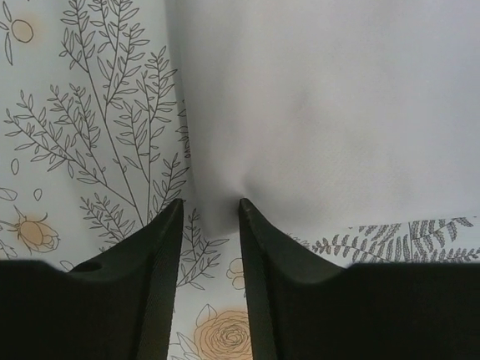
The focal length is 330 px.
Query: Tell me whether the jaws would still fall short of the white fabric at pixel (332, 75) once pushed 1.6cm along their axis.
A) No
B) Yes
Result: B
Query: How far left/right must the TCP travel to sit in line with the white fabric at pixel (332, 75)?
A) 5.0cm right
B) 5.0cm left
Result: A
